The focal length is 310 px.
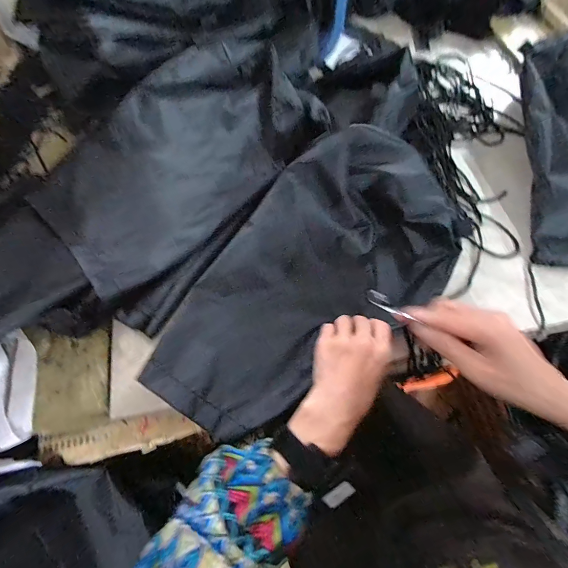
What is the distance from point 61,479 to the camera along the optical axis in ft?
1.94

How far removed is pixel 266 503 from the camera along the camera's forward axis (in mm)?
259

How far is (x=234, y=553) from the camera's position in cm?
24.7

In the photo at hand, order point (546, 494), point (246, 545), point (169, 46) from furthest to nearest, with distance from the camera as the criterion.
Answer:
point (169, 46) → point (546, 494) → point (246, 545)

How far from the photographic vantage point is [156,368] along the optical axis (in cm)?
36.6

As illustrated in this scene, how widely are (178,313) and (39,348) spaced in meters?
0.21

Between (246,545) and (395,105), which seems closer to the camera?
(246,545)

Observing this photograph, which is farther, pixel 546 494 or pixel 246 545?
pixel 546 494

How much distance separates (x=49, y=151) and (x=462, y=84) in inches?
31.28

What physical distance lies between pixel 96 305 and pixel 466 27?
86.8 cm

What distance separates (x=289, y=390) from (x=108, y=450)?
45.1 centimetres

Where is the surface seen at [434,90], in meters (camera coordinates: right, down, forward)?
(0.282, -0.363, 0.582)

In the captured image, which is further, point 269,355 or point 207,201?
point 207,201

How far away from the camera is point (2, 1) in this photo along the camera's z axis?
0.65 meters

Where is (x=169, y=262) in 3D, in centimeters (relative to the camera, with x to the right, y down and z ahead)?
(-15.6, -2.9, 42.3)

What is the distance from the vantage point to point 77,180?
49.4cm

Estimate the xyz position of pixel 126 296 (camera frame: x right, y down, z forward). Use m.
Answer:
(-0.205, 0.016, 0.402)

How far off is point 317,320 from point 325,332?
0.05 meters

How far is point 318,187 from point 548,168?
1.099 ft

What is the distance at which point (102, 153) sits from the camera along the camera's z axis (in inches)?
19.79

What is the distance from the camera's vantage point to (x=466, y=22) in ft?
2.10

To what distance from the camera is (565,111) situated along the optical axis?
1.867 ft

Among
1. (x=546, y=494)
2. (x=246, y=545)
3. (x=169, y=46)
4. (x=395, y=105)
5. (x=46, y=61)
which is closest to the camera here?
(x=246, y=545)
